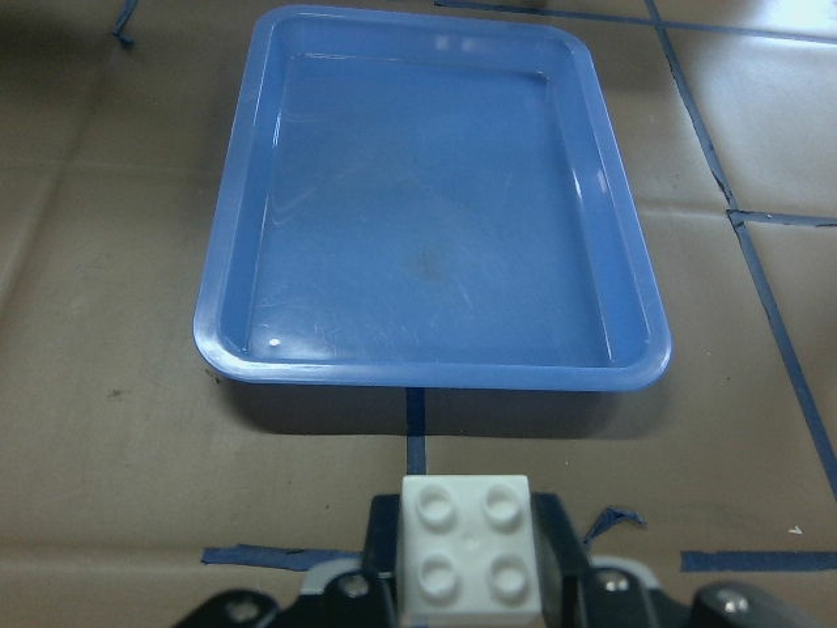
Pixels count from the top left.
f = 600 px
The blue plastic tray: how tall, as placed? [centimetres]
It stands 3.3 cm high.
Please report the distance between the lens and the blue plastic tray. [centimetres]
About 42.3 cm.
